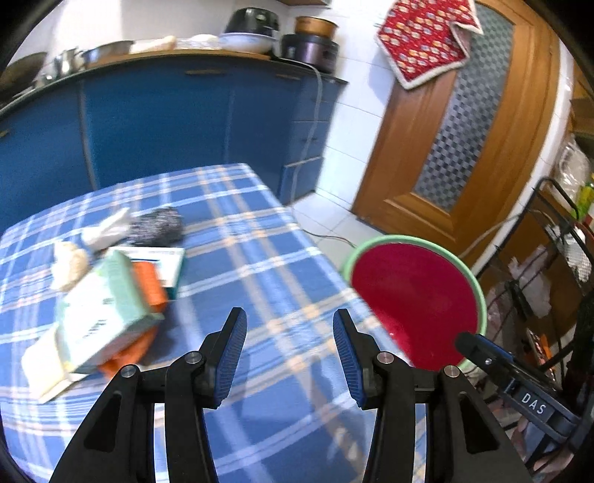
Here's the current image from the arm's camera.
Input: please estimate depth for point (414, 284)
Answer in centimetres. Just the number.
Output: 40.1
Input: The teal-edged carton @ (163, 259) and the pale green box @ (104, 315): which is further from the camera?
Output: teal-edged carton
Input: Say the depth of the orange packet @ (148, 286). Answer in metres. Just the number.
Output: 0.144
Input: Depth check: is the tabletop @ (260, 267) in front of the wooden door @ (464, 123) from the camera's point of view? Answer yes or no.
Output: yes
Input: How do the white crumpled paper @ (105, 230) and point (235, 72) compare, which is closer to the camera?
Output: white crumpled paper @ (105, 230)
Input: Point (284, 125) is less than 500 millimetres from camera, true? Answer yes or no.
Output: no
